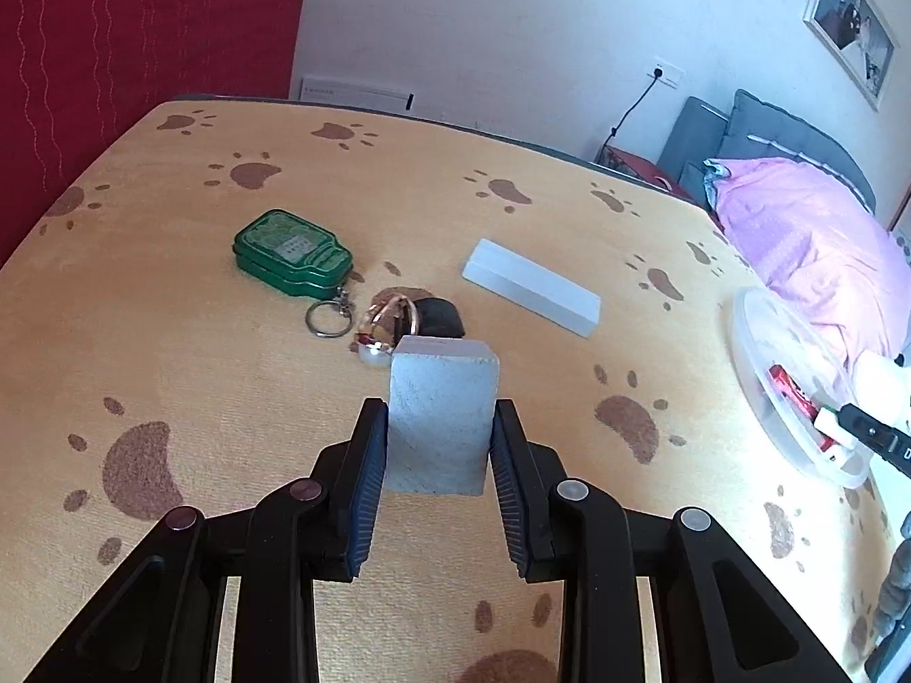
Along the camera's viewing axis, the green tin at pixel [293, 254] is 21.3 centimeters out.
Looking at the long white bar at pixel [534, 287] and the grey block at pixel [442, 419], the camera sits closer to the grey block.
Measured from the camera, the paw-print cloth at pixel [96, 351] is 15.4 centimeters away.
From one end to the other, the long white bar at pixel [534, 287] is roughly 9.1 centimeters.
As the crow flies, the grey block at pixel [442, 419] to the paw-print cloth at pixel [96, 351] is 17.4 centimeters.
